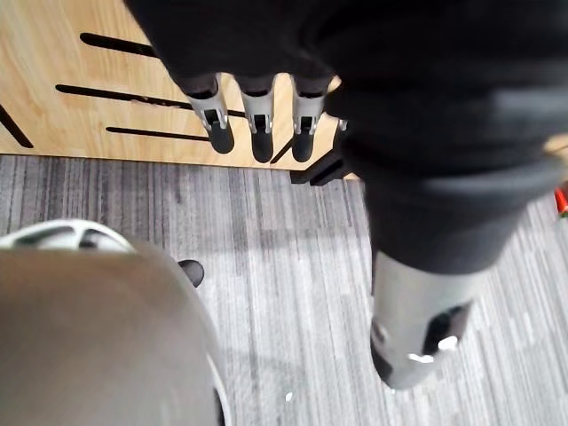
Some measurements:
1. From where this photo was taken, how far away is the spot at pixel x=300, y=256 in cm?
81.3 cm
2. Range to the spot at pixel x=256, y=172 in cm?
82.5 cm
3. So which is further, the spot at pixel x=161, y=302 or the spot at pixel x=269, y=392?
the spot at pixel x=269, y=392
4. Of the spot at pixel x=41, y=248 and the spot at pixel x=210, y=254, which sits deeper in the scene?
the spot at pixel x=210, y=254
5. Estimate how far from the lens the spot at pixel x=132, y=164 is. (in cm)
67.7 cm
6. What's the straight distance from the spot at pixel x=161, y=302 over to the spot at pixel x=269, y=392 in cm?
66.9 cm
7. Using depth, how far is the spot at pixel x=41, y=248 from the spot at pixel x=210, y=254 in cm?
58.0 cm
